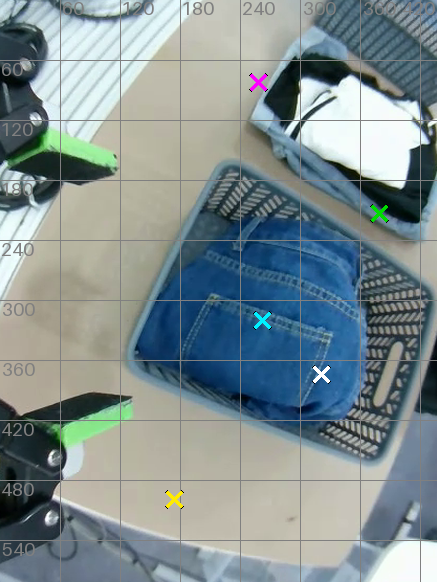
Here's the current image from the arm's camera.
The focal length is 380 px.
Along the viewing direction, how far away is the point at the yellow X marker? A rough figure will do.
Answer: 42 centimetres.
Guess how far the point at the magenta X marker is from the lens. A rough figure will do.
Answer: The depth is 52 centimetres.
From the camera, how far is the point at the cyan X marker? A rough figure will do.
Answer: 35 centimetres from the camera.
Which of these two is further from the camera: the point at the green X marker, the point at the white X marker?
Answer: The point at the green X marker is further.
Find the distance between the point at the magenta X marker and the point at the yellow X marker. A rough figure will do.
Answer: ~60 centimetres
